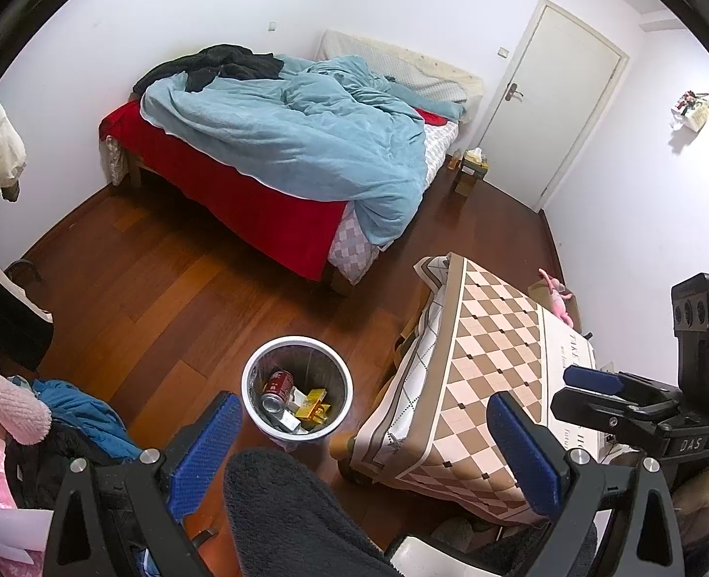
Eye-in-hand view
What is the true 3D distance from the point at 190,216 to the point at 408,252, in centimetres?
110.6 cm
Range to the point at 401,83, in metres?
2.159 m
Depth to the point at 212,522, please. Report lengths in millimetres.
543 mm
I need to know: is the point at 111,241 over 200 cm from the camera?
nope
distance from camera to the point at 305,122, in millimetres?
895 mm
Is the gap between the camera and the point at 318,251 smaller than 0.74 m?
nope
